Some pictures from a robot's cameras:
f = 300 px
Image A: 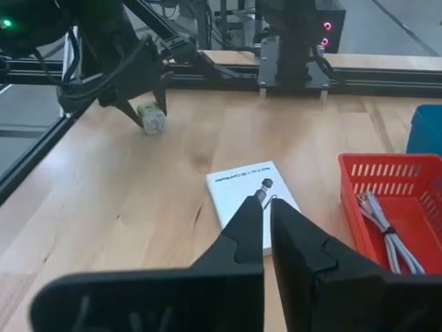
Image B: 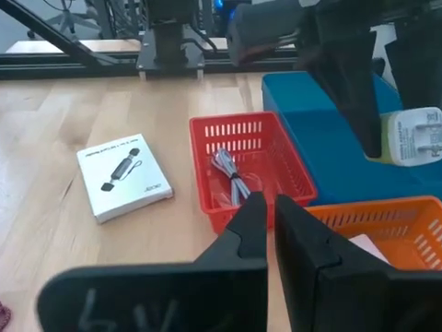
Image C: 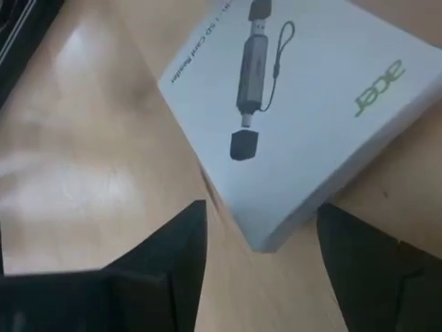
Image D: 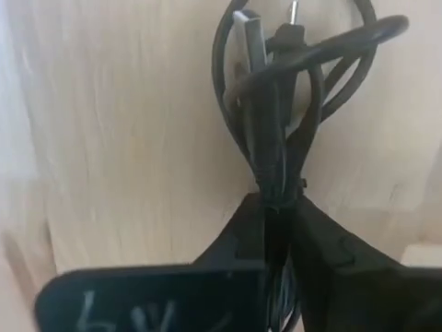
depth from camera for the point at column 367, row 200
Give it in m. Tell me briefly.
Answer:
Maybe 0.110 meters.
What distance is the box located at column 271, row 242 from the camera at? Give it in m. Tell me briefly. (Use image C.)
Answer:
The box located at column 271, row 242 sits about 0.111 meters away.
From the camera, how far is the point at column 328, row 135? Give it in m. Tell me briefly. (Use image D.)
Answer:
That's 0.101 meters.
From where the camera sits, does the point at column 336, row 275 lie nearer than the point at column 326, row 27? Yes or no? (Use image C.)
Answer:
yes
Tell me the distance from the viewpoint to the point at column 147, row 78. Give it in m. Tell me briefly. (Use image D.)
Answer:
I'd estimate 0.097 meters.
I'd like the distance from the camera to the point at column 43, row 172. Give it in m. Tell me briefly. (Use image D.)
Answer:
The depth is 0.109 meters.
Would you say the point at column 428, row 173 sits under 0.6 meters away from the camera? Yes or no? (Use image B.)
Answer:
yes
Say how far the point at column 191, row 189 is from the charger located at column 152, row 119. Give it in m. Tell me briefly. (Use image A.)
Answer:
Estimated: 0.139 meters.
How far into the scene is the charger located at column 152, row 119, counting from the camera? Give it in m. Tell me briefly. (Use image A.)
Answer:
Its depth is about 0.445 meters.
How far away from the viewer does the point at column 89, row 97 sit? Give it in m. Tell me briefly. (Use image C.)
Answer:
I'd say 0.264 meters.
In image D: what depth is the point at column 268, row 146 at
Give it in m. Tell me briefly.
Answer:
I'd say 0.089 meters.
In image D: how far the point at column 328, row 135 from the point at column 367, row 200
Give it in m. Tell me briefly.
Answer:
The distance is about 0.031 meters.
